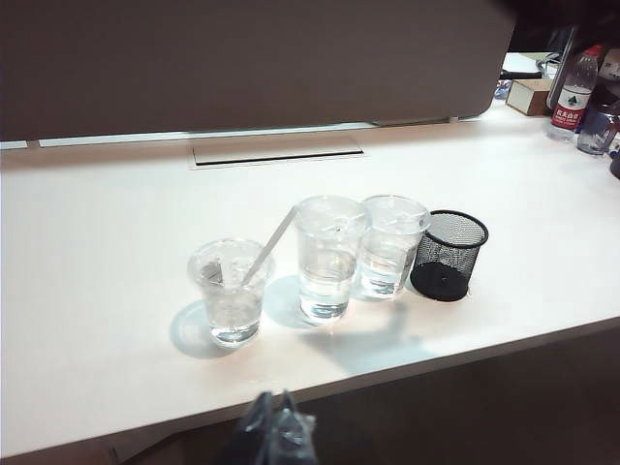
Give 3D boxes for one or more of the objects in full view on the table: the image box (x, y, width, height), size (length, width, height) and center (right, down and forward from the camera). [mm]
1. clear plastic cup: [188, 238, 85, 110]; [90, 78, 110]; [-91, 79, 528] mm

